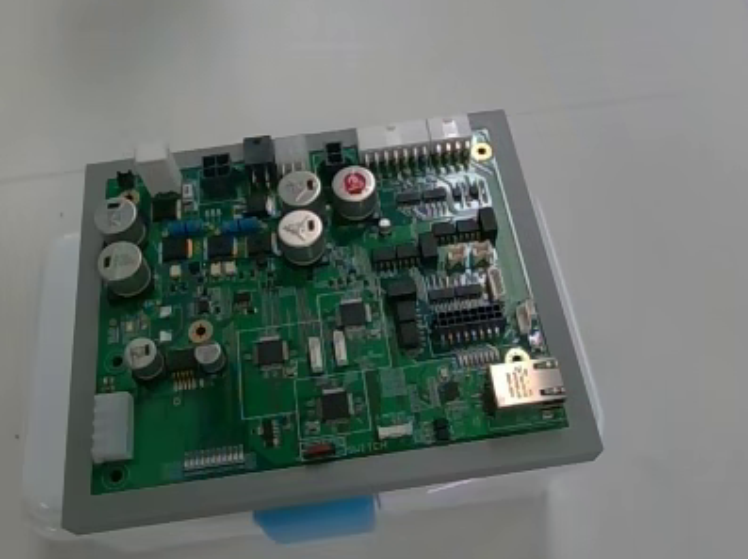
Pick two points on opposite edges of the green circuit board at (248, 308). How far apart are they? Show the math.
True span ≈ 17.0 cm
Opposite edges: (98, 326), (527, 276)
Span in pixels = √((527 − 98)² + (326 − 276)²) = 432 px
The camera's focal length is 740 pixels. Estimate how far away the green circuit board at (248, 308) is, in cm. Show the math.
Depth = focal length × true span / span in pixels = 740 × 17.0 / 432 = 29.1 cm
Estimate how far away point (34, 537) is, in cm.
38.9
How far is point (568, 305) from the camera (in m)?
0.441
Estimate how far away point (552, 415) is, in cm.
26.4
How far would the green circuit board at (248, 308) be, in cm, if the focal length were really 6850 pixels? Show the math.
Depth = focal length × true span / span in pixels = 6850 × 17.0 / 432 = 269.6 cm
